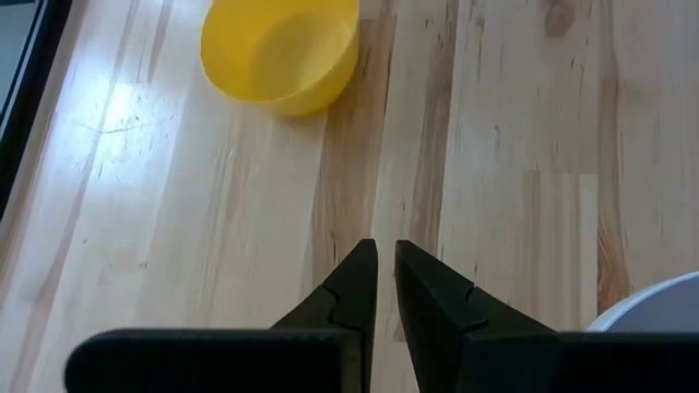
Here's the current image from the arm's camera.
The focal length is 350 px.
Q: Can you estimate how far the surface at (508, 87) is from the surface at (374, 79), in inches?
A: About 4 inches, straight-line.
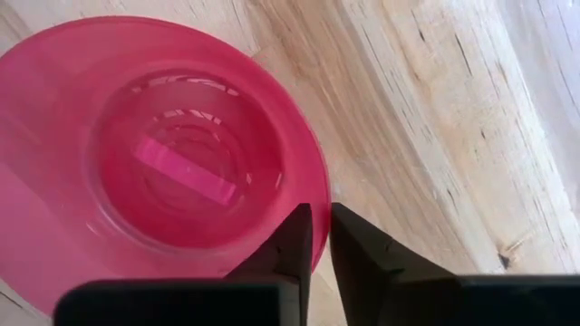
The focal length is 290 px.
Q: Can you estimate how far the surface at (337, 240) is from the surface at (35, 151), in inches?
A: About 5 inches, straight-line.
